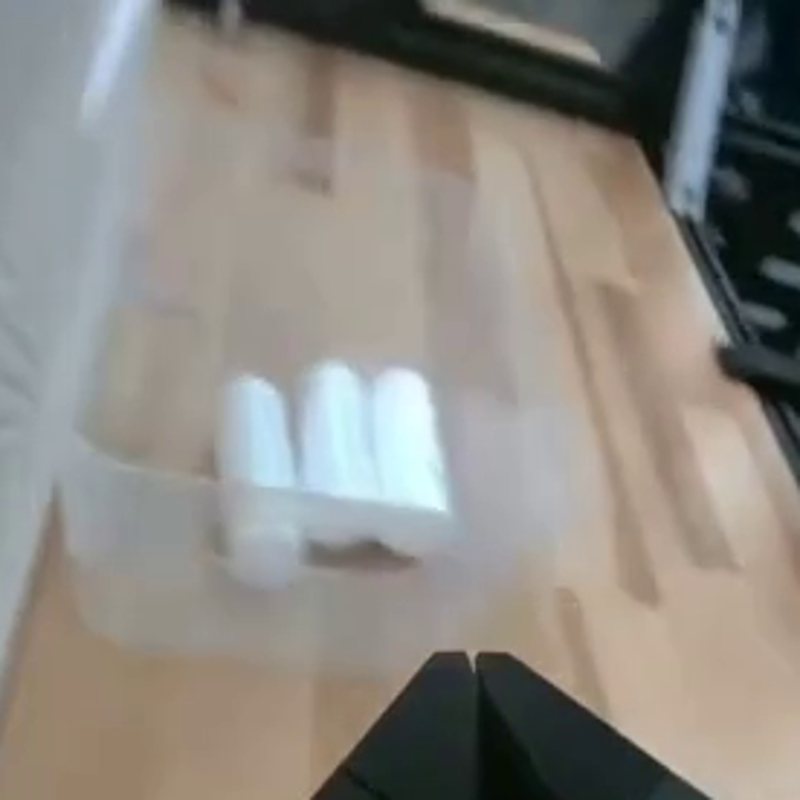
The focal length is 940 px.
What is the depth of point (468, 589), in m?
0.346
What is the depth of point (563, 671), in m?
0.333
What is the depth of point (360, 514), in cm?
33.5
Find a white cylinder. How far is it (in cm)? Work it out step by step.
Location: (253, 430)
Edge pixels: (222, 485), (298, 479)
Apparent span = sqrt((298 - 222)^2 + (485 - 479)^2) = 76 px
Real span ≈ 2.5 cm
Distance from the camera = focal length * real span / apparent span = 940 * 2.5 / 76 = 30.9 cm
